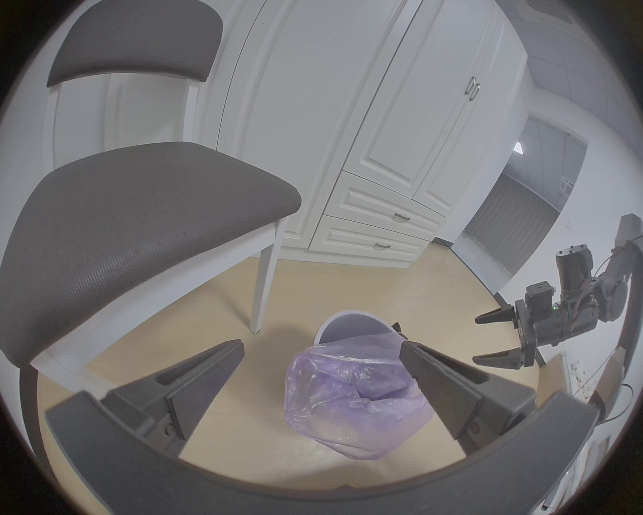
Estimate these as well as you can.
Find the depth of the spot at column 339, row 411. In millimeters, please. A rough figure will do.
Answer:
approximately 165 mm
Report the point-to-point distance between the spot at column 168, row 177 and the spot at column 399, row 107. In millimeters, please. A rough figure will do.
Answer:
approximately 669 mm
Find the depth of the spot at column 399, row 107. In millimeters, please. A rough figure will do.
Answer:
approximately 438 mm
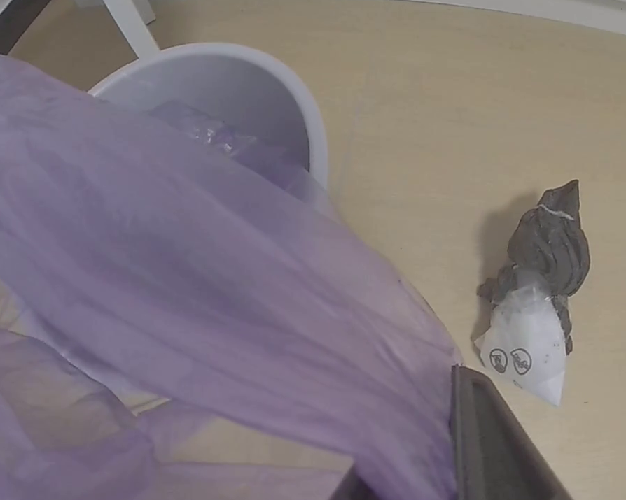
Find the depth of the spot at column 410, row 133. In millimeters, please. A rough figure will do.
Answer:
approximately 461 mm
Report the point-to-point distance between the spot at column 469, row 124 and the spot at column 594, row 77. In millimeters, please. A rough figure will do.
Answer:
approximately 254 mm
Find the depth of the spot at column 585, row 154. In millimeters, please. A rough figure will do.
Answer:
approximately 388 mm
